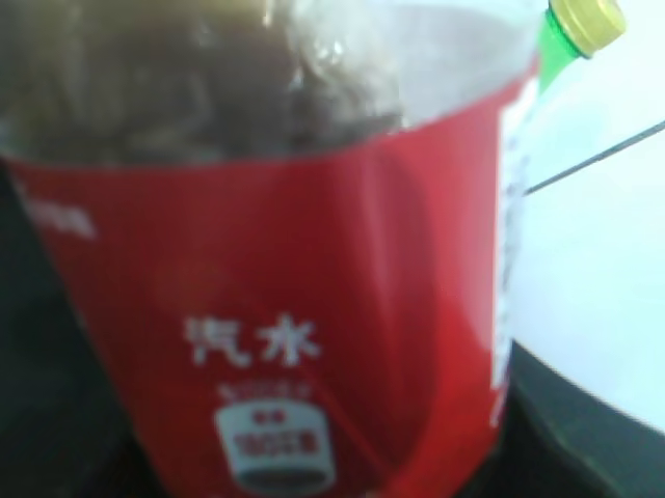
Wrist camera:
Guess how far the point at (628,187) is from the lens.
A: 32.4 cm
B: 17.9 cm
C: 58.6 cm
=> A
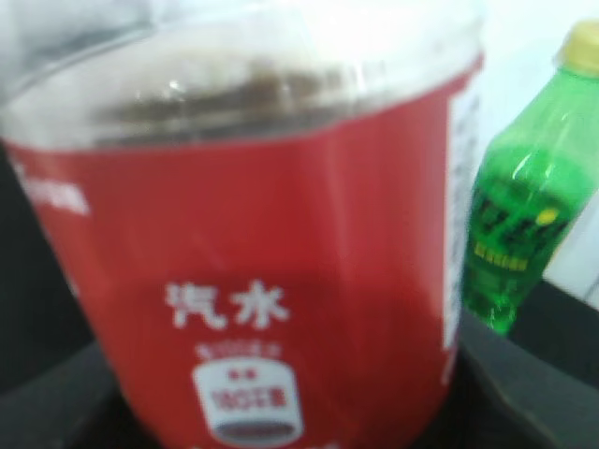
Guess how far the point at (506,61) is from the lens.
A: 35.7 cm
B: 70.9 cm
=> A
